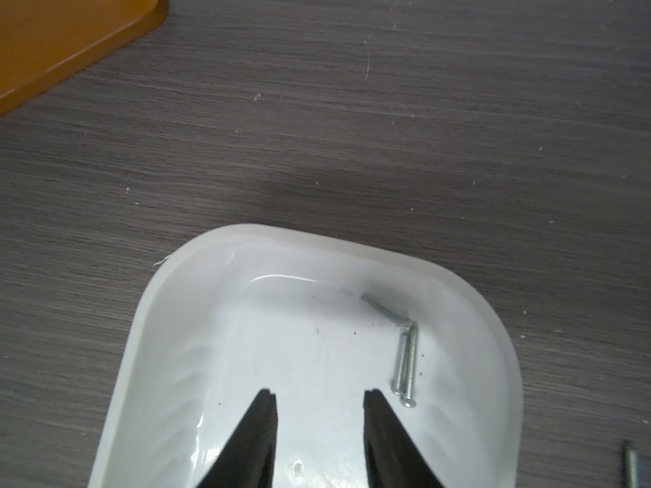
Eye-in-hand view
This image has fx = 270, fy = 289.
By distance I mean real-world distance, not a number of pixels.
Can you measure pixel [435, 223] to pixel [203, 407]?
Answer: About 17.5 cm
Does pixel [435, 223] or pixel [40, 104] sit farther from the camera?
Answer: Pixel [40, 104]
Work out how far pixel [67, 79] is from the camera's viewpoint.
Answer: About 20.9 cm
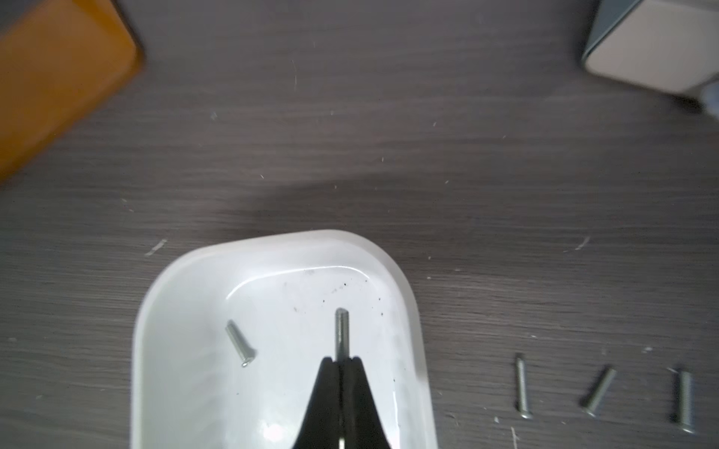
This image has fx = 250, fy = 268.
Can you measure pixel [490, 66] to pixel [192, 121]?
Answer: About 27.1 cm
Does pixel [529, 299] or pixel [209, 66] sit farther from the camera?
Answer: Pixel [209, 66]
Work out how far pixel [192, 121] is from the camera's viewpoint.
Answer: About 23.7 cm
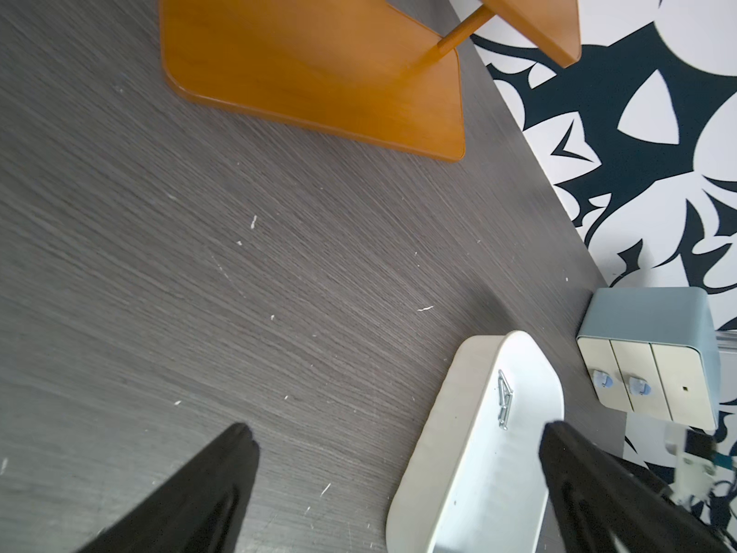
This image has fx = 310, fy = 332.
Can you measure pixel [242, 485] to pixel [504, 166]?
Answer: About 46.2 cm
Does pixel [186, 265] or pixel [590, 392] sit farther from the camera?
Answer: Pixel [590, 392]
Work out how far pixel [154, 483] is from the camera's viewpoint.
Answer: About 19.3 cm
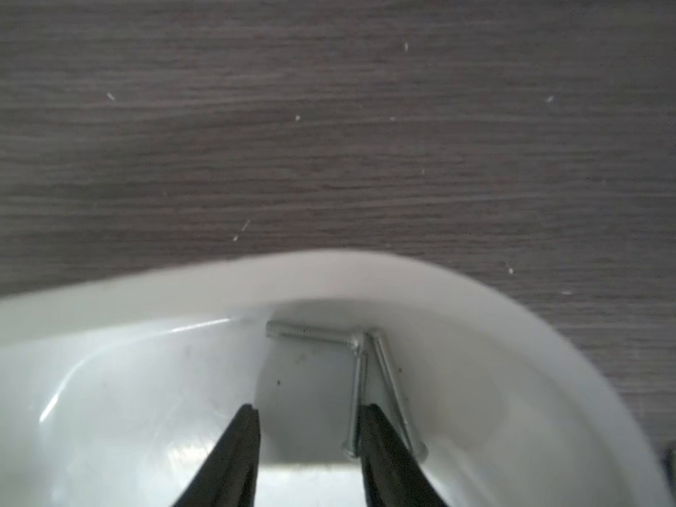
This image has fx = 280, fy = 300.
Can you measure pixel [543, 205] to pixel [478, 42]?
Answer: About 5.8 cm
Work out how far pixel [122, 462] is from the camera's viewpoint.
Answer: About 9.4 cm
